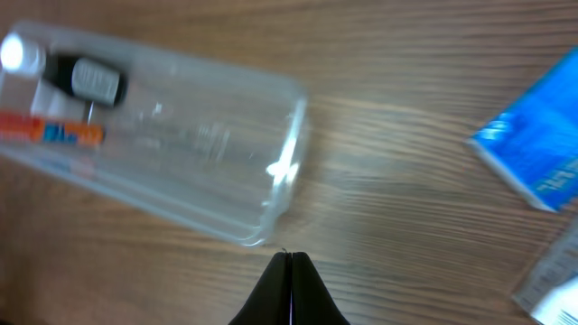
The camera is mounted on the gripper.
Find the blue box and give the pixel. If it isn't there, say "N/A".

(533,135)

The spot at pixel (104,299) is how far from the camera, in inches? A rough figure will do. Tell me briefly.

Maybe 15 inches.

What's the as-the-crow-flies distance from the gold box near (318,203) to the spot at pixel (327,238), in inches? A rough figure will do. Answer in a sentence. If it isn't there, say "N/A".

N/A

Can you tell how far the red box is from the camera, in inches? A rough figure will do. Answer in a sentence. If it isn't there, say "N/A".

N/A

